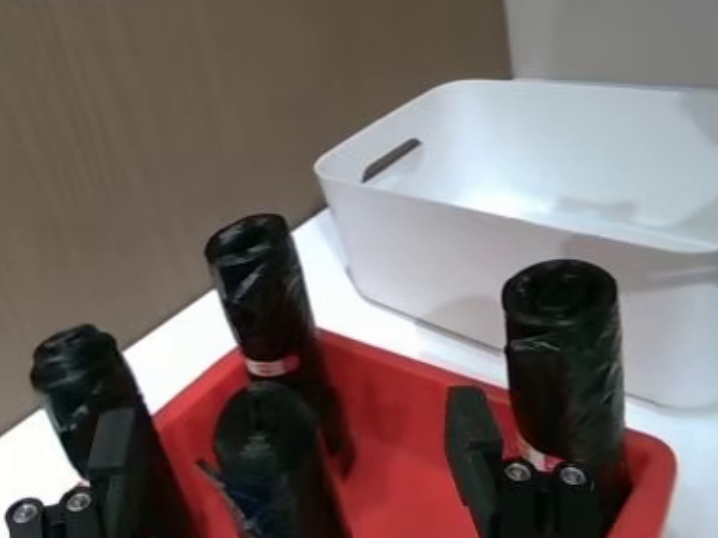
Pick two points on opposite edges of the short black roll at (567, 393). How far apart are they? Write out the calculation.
True size ≈ 4.2 cm
Opposite edges: (510, 397), (623, 390)
Size in the image = sqrt((623 - 510)^2 + (397 - 390)^2) = 113 px
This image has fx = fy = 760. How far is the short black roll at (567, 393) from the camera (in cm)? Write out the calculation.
Depth = focal length * true size / size in the image = 760 * 4.2 / 113 = 28.2 cm
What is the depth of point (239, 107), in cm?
66.1
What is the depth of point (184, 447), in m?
0.42
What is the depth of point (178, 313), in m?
0.65
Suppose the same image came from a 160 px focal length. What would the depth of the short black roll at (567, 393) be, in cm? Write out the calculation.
Depth = focal length * true size / size in the image = 160 * 4.2 / 113 = 5.9 cm
